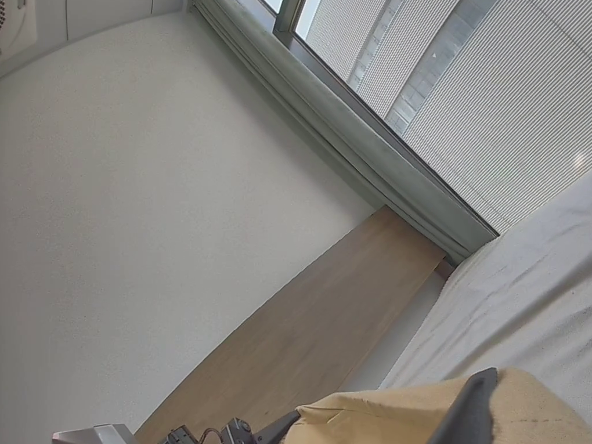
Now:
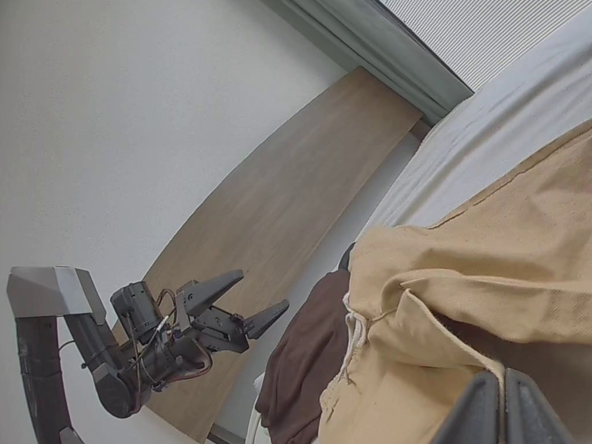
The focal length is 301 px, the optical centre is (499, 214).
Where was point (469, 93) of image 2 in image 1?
[491, 235]
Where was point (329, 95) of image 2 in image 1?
[356, 234]
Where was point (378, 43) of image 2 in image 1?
[403, 187]
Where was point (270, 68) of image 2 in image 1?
[300, 203]
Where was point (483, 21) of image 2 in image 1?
[502, 166]
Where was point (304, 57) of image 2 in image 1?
[333, 193]
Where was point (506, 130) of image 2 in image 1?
[527, 337]
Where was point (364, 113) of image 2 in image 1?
[388, 254]
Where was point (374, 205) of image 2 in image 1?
[396, 349]
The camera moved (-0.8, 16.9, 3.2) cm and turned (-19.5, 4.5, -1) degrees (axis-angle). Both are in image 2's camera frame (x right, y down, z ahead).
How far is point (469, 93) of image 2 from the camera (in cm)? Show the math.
Match in image 1: (491, 235)
Lens distortion: too large to triangulate
Depth ≈ 125.6 cm
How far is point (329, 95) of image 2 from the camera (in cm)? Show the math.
Match in image 1: (356, 234)
Lens distortion: too large to triangulate
Depth ≈ 110.1 cm
